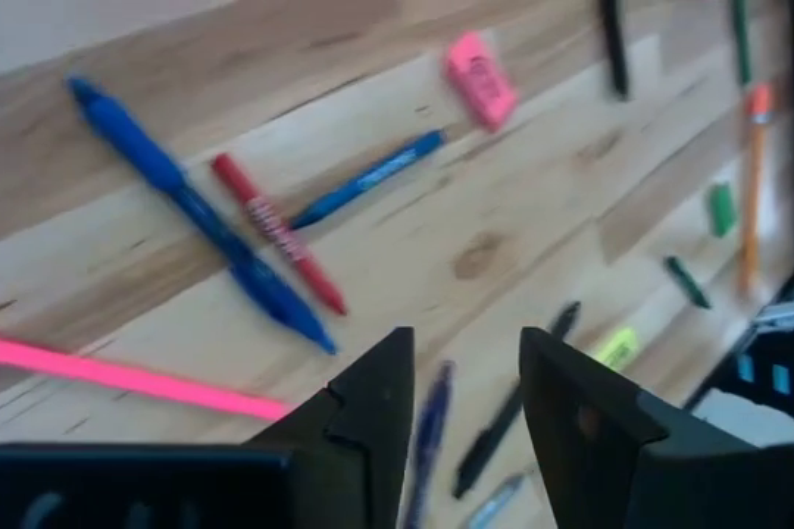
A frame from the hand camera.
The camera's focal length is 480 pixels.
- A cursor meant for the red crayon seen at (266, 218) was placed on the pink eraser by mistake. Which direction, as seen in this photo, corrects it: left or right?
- Left.
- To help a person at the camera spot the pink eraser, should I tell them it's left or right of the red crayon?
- Right.
